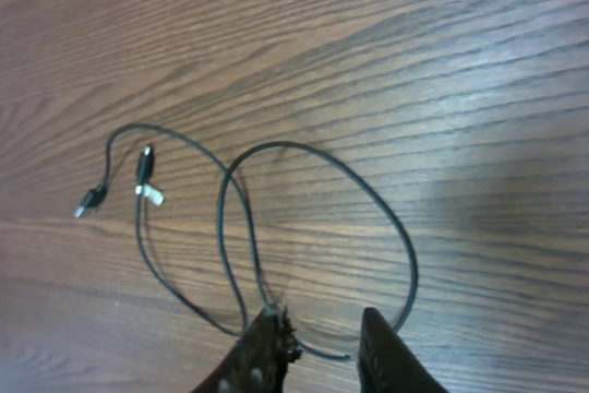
Operator: left/right distance from the fingertips to the small plug near (93, 200)
Round it.
Robot: left: 21 cm
Operator: Project the fingertip-to-small plug near (93, 200) vector onto the approach axis: how long is it? Round it.
Robot: approx. 21 cm
